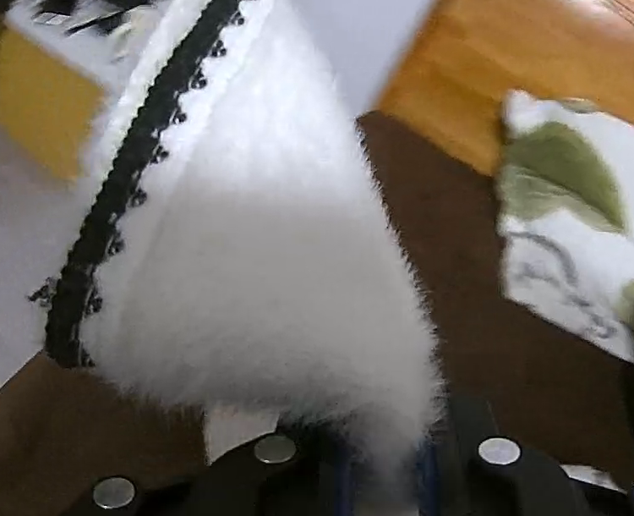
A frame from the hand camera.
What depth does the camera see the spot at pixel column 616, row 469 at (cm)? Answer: 47.6 centimetres
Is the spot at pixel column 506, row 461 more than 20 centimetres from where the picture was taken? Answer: No
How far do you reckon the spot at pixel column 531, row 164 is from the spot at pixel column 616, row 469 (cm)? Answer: 50.1 centimetres
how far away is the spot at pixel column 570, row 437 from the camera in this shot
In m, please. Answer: 0.487 metres
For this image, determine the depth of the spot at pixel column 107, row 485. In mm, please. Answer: 70 millimetres
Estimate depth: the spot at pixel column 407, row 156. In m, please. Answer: 0.791 metres
